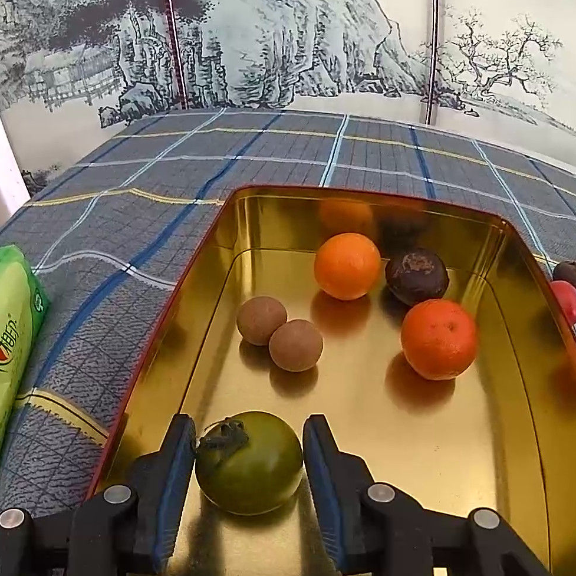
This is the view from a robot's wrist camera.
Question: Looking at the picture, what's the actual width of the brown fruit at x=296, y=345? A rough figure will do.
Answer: 25mm

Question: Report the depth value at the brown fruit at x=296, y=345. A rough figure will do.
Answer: 162mm

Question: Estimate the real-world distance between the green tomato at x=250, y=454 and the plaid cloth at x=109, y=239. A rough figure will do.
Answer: 211mm

